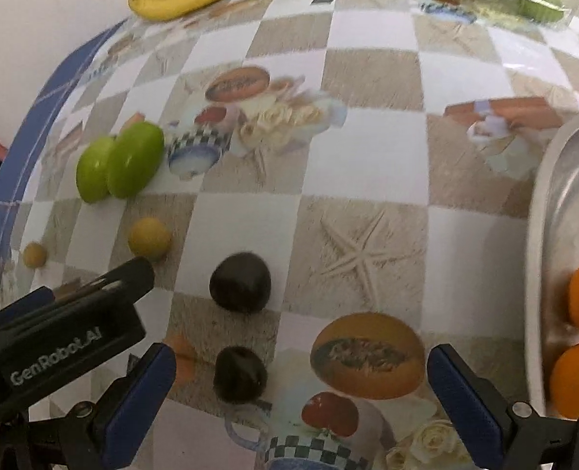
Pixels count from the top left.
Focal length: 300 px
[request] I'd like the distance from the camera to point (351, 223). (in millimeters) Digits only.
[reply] 146
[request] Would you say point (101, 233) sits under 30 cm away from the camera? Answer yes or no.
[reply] Yes
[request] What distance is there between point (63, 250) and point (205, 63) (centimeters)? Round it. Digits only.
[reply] 21
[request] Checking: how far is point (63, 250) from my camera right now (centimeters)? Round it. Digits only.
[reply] 21
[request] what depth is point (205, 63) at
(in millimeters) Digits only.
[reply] 227
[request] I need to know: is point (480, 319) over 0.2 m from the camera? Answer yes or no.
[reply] No
